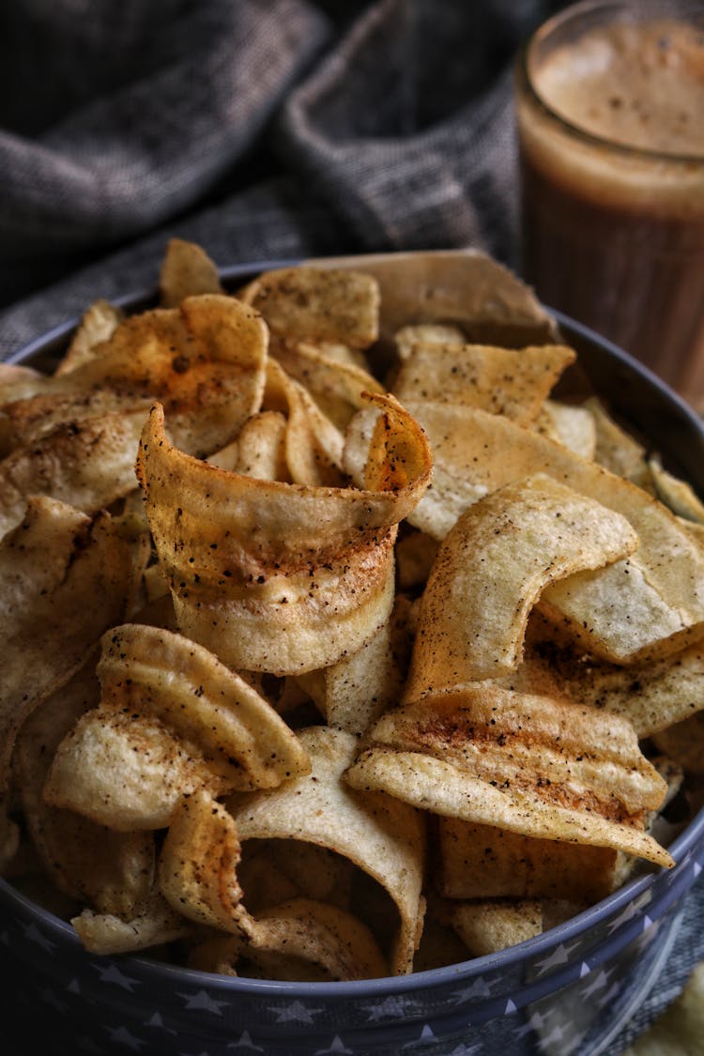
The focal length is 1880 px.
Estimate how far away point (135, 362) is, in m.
0.420
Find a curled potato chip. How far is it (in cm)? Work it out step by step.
Position in the image: (517, 768)
Endpoints: (368, 736), (663, 796)
Size in pixels = √((663 - 368)² + (796 - 736)²) = 301 px
Real size ≈ 5.8 cm
Depth = focal length · real size / size in pixels = 1880 · 5.8 / 301 = 36.2 cm
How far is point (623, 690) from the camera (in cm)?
37.9
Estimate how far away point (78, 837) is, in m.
0.362
